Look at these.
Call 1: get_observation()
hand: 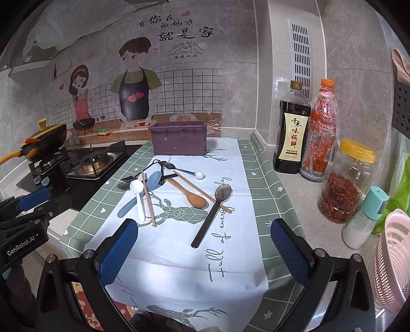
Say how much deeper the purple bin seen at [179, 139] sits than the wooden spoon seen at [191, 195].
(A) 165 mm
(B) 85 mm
(A) 165 mm
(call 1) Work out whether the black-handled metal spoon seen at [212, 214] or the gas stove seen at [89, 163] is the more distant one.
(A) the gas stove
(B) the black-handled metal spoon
(A) the gas stove
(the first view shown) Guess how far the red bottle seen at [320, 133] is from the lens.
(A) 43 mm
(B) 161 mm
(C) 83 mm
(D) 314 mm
(D) 314 mm
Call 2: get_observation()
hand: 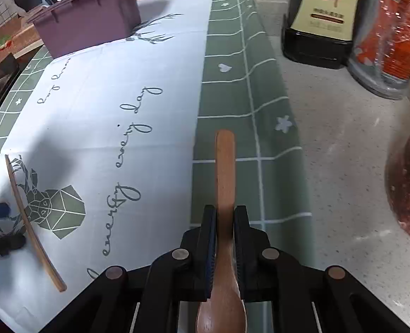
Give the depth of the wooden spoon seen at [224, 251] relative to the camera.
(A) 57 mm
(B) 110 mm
(B) 110 mm
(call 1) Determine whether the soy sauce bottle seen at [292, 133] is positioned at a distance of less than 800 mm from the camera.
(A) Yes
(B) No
(A) Yes
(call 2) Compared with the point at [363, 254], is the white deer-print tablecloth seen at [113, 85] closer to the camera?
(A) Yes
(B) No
(B) No
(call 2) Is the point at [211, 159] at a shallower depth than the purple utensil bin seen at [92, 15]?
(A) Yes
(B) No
(A) Yes
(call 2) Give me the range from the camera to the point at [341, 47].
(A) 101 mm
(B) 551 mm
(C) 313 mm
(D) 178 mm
(D) 178 mm
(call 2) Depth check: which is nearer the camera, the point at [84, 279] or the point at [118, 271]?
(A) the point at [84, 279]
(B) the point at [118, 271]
(B) the point at [118, 271]
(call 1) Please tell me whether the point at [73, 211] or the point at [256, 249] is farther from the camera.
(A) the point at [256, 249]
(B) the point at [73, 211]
(B) the point at [73, 211]
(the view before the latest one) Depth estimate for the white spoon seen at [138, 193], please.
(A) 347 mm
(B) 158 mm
(A) 347 mm
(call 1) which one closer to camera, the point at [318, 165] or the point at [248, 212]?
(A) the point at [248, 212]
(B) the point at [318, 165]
(A) the point at [248, 212]
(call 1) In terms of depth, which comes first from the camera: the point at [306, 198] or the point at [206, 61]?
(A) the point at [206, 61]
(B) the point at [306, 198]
(B) the point at [306, 198]
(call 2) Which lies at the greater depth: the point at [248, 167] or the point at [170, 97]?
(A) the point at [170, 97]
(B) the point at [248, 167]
(A) the point at [170, 97]
